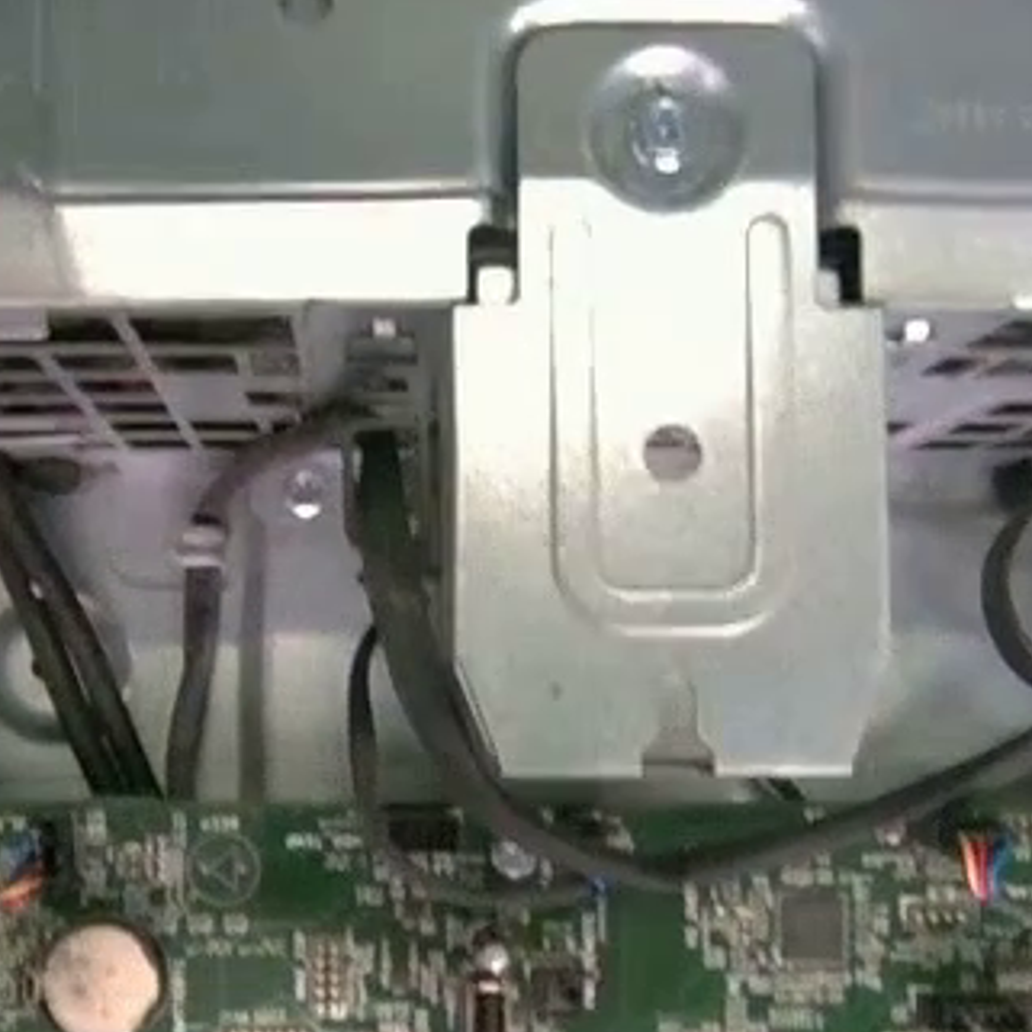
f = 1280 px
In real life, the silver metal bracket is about 8.2 cm long.
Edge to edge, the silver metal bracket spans 4.8 cm.
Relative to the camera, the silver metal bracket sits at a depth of 14.1 cm.
